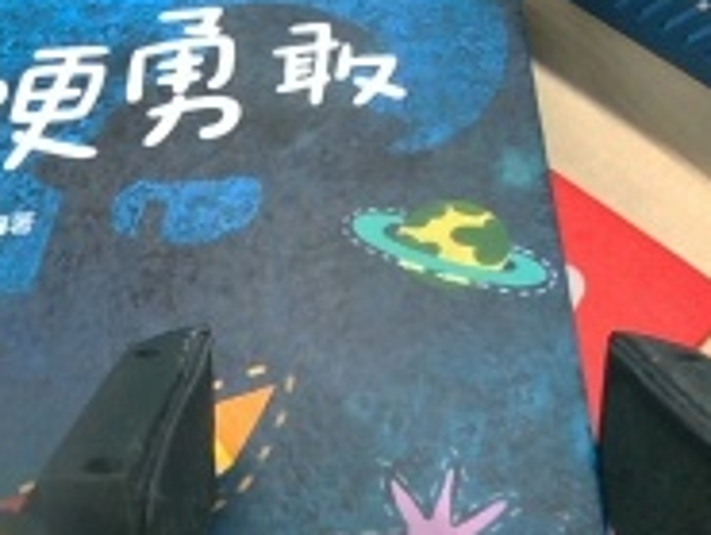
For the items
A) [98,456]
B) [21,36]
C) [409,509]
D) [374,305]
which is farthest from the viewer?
[21,36]

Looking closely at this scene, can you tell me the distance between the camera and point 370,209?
0.419 feet

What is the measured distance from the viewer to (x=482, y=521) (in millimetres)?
91

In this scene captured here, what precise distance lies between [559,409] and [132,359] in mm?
50

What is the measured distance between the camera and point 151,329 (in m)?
0.116

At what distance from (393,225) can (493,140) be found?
0.024m

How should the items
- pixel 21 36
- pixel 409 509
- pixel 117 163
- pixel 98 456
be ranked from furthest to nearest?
1. pixel 21 36
2. pixel 117 163
3. pixel 409 509
4. pixel 98 456

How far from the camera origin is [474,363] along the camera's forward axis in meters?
0.104

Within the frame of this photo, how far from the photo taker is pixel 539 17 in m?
0.221

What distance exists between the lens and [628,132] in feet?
0.652

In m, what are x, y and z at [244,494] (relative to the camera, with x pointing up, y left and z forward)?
(-0.027, 0.013, 0.096)

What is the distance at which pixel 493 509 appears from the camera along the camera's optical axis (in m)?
0.092

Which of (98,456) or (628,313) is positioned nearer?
(98,456)

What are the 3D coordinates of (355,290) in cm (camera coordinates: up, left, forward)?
(-0.3, 0.0, 11.6)

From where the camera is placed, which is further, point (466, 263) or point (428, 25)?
point (428, 25)

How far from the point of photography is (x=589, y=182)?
0.628 feet

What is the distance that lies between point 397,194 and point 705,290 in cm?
5.1

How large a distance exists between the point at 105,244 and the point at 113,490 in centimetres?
7.1

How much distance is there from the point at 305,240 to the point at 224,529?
47 millimetres

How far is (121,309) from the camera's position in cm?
12.0

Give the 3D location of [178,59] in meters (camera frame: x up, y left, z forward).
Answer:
(0.040, 0.034, 0.164)

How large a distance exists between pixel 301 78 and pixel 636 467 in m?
0.095

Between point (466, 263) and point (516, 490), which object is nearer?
point (516, 490)
